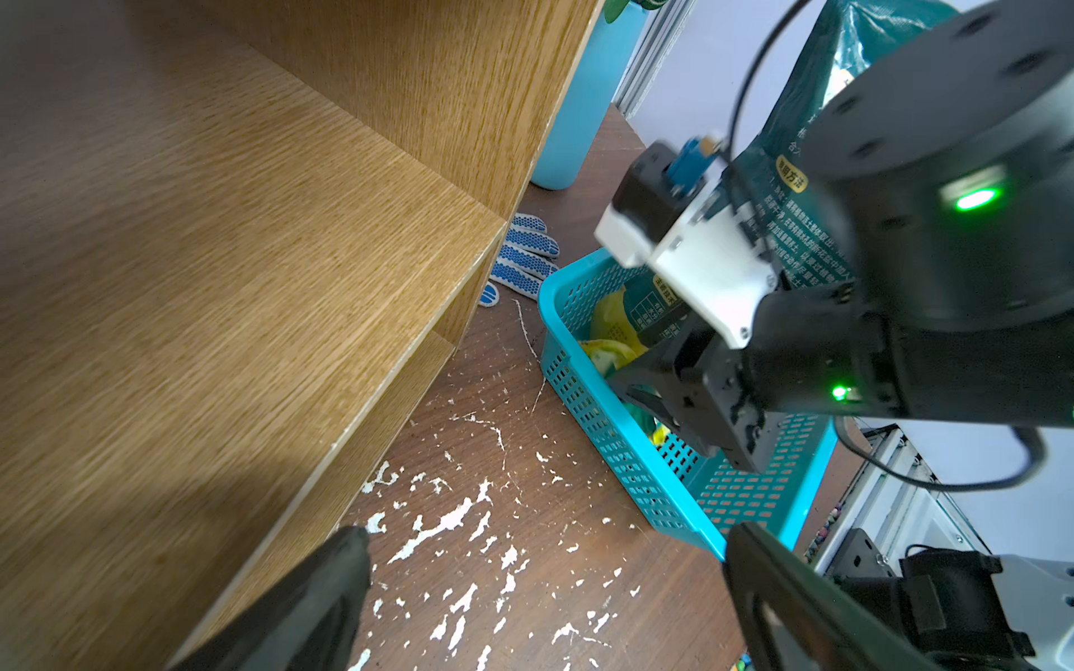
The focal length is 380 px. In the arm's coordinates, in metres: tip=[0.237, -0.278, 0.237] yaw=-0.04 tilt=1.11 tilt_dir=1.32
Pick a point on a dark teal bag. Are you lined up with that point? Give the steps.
Dark teal bag: at (863, 29)
Spot straight below the gripper: (416, 582)
Gap right in the image ≈ 0.157 m
Gap up in the image ≈ 0.235 m
Image right, in the arm's axes = (cos(yaw), sin(yaw)) = (cos(-0.04), sin(-0.04)) = (0.999, -0.040)
Image up, in the arm's axes = (-sin(yaw), cos(yaw)) = (0.040, 0.999)
Move = gap right × image right + gap up × image up = 0.157 × (0.999, -0.040) + 0.235 × (0.040, 0.999) = (0.166, 0.228) m
New position = tip + move = (0.237, -0.278) + (0.166, 0.228) = (0.403, -0.050) m
Distance to move = √(0.166² + 0.228²) = 0.282 m
Lined up (within 0.02 m)? 0.282 ≥ 0.02, so no
